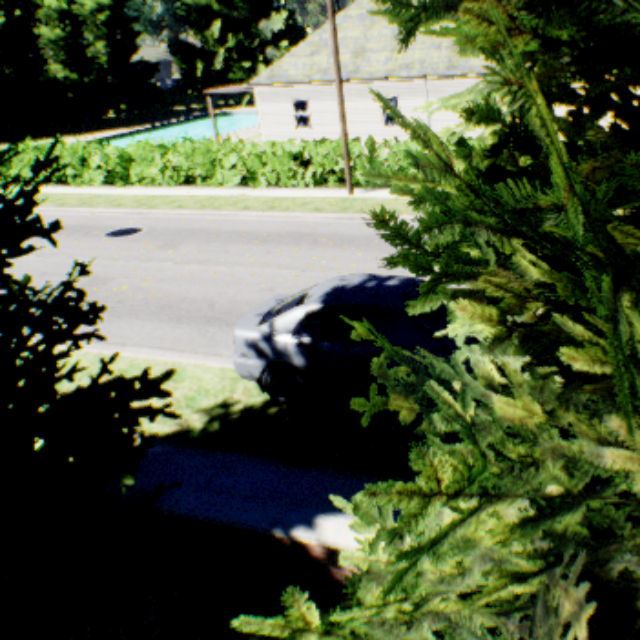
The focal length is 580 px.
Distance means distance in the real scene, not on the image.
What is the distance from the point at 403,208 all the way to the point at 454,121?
11.8m

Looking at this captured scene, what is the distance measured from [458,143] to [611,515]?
1770 mm

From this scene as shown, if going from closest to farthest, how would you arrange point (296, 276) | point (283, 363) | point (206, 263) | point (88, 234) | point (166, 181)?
point (283, 363), point (296, 276), point (206, 263), point (88, 234), point (166, 181)

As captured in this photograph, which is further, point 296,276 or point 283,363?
point 296,276

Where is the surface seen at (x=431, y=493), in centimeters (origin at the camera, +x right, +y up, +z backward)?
(40, -60, -207)

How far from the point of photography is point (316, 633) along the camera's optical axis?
9.05ft

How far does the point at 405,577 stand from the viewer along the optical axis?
2245 mm

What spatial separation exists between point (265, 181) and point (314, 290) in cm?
1455

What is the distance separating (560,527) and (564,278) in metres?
1.52

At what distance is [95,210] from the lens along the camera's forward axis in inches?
891

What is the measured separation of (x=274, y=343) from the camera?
8843mm

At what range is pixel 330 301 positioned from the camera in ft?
28.0

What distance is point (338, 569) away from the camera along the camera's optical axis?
598 cm

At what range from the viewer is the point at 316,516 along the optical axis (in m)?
6.00

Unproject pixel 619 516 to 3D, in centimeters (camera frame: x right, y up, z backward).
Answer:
(127, -83, -239)

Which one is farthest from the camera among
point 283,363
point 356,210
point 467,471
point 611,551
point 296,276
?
point 356,210

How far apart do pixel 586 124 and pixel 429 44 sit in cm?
2882

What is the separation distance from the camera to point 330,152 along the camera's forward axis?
21.0 meters

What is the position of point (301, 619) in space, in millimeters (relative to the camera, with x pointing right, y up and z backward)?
(-52, -1266, -2698)

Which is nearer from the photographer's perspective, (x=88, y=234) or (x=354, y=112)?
(x=88, y=234)

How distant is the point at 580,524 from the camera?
8.51 ft

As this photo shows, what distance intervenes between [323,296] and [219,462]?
2621mm

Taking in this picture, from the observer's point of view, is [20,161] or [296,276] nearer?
[296,276]
